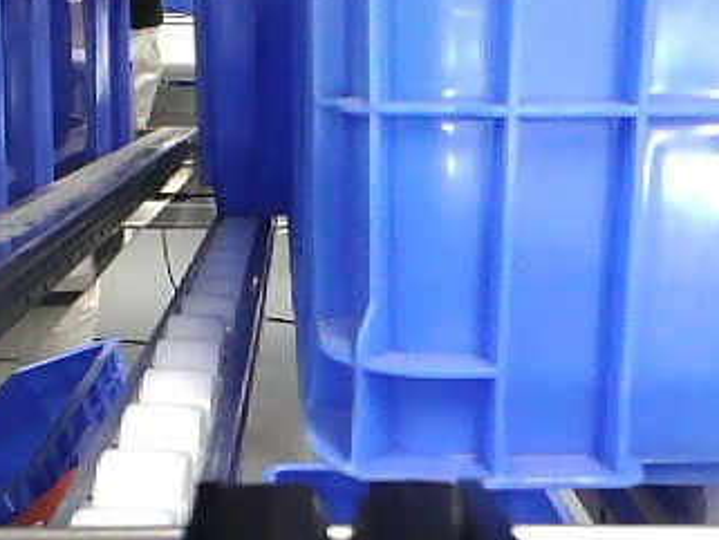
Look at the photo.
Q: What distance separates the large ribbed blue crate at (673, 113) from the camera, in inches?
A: 9.0in
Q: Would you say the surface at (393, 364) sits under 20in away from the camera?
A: yes
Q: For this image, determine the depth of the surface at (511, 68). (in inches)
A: 8.9in
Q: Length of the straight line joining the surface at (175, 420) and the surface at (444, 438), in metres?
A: 0.099m
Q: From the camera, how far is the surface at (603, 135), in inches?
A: 9.2in
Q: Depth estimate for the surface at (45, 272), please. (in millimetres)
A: 473mm
